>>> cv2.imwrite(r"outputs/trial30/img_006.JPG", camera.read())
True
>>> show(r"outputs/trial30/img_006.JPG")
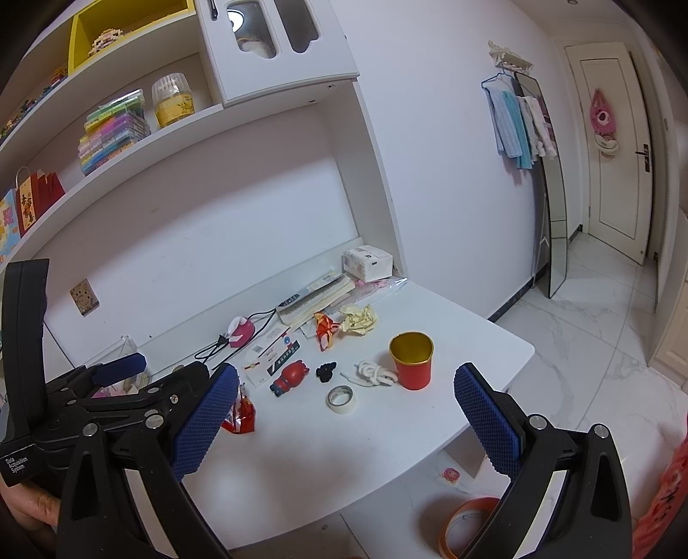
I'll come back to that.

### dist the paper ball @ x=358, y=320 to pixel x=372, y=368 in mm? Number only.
131

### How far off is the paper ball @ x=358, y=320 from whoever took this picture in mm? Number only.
554

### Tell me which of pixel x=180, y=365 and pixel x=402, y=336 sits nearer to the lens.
pixel x=402, y=336

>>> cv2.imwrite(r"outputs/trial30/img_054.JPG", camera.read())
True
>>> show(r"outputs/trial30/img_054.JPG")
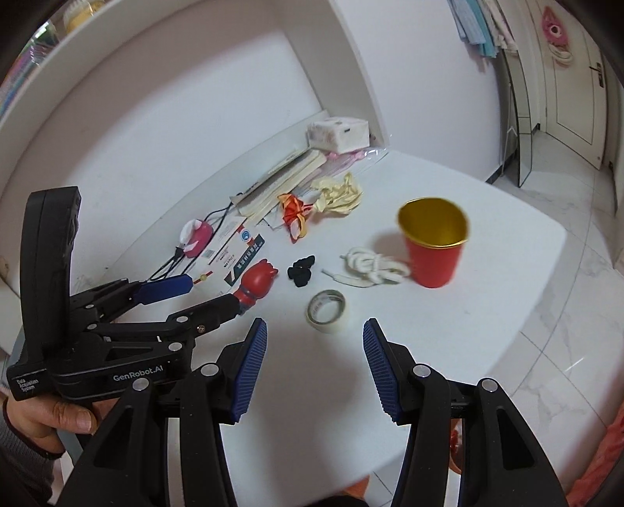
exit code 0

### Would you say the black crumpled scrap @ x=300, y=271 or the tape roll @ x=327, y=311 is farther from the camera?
black crumpled scrap

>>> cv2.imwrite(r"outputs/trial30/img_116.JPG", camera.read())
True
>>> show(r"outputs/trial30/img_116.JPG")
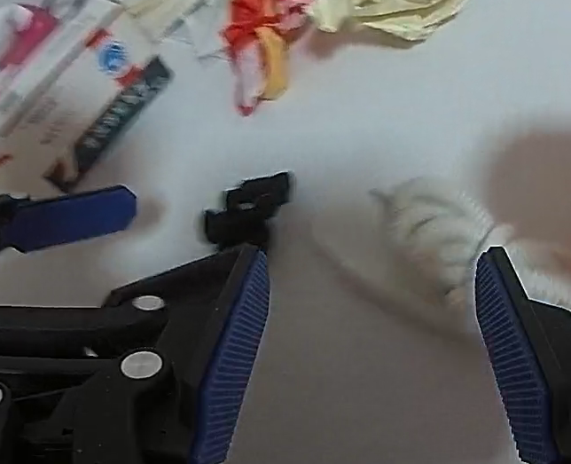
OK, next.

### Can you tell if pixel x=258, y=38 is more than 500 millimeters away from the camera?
No

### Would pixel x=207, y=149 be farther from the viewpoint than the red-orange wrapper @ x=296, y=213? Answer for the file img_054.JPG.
Yes

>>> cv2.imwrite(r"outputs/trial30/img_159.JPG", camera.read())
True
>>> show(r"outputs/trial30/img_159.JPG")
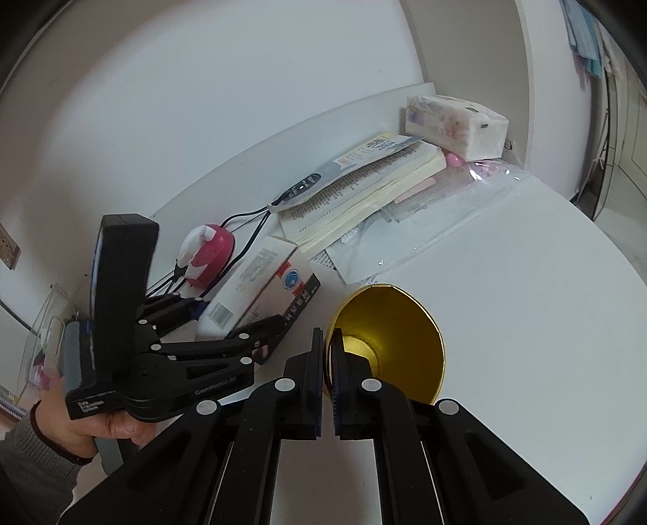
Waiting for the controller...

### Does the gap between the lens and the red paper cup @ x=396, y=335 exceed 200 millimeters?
No

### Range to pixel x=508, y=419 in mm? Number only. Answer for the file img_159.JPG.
121

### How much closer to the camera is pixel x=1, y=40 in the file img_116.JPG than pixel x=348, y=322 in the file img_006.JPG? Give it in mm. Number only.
174

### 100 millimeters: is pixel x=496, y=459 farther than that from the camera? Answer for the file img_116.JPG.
Yes

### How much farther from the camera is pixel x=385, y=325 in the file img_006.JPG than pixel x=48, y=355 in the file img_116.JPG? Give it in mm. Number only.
469

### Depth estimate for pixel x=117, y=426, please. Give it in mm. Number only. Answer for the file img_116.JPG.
72

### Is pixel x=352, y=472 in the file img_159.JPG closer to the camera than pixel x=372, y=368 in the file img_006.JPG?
Yes

